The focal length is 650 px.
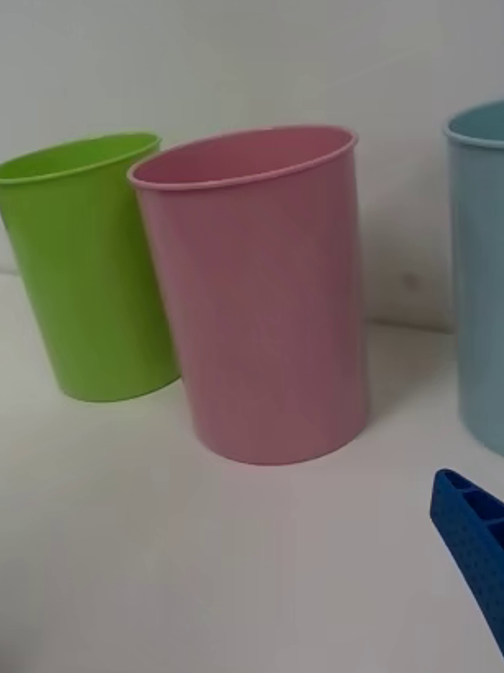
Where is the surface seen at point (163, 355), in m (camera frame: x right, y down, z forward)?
(-0.084, 0.018, 0.605)

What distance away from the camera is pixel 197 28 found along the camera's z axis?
2.040ft

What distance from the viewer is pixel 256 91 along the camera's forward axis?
621mm

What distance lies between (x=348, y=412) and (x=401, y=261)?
199 millimetres

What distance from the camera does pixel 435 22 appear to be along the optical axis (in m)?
0.513

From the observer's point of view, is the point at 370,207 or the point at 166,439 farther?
the point at 370,207

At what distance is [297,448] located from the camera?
484 mm

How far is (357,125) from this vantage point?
0.586 m

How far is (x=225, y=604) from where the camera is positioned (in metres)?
0.385

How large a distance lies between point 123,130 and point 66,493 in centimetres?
43.2

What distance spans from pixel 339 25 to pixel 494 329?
0.986ft

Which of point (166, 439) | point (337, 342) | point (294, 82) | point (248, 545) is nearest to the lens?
point (248, 545)

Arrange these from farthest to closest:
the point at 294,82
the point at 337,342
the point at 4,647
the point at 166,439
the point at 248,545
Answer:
the point at 294,82 > the point at 166,439 > the point at 337,342 > the point at 248,545 > the point at 4,647

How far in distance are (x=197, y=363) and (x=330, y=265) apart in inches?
4.76

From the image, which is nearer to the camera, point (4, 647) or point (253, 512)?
point (4, 647)

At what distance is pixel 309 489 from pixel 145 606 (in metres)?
0.139

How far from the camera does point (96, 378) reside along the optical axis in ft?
1.945

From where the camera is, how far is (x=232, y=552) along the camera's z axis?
421 mm

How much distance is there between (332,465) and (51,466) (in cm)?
22.8

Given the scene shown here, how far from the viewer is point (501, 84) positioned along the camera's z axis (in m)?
0.511

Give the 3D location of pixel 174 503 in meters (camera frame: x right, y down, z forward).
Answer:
(-0.056, 0.121, 0.469)

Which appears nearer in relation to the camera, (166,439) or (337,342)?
(337,342)

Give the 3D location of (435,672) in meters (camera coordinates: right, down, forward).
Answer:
(0.091, 0.167, 0.334)
